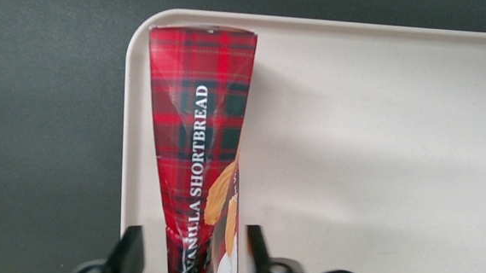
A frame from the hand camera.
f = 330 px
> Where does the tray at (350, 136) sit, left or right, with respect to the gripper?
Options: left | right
right
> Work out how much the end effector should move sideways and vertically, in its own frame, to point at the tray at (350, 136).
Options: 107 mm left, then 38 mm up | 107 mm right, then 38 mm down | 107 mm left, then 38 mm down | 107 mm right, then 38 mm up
107 mm right, then 38 mm up
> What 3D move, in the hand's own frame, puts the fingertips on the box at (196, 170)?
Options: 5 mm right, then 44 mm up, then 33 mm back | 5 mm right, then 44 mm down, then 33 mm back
5 mm right, then 44 mm up, then 33 mm back
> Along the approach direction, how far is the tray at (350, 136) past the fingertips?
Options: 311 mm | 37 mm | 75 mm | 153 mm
75 mm
